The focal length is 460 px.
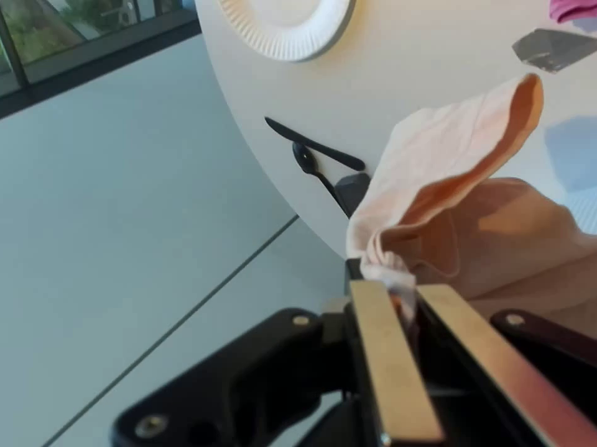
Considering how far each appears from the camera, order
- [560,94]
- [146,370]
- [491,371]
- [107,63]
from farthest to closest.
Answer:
1. [107,63]
2. [146,370]
3. [560,94]
4. [491,371]

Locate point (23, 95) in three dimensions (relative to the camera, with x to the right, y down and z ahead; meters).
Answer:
(-0.967, -0.452, 1.596)

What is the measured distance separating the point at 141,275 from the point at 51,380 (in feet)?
0.861

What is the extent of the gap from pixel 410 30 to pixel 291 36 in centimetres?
16.7

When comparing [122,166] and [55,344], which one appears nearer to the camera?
[55,344]

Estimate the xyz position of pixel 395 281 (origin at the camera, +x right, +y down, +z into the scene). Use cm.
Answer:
(3.0, 1.8, 14.2)

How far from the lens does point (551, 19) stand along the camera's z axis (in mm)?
439

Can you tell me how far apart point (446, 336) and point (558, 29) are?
0.444 metres

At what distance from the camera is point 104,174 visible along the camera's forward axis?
123.0 cm

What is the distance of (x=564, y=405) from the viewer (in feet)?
0.264

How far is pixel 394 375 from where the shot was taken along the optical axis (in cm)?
8.9

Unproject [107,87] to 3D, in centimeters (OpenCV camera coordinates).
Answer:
(-66.3, -47.2, 157.9)

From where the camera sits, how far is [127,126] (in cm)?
140.6

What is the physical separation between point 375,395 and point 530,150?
1.683 ft

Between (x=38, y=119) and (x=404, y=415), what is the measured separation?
1616 mm

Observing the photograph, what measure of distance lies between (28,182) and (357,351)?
1.313m

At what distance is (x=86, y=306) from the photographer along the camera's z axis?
92.8 cm

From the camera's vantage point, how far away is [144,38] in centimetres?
206.5

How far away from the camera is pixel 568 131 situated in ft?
1.582

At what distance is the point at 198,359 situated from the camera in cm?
87.6

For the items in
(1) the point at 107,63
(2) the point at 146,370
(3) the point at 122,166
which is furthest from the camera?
(1) the point at 107,63

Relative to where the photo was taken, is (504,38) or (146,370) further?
(146,370)

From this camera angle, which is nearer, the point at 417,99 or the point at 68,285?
the point at 417,99
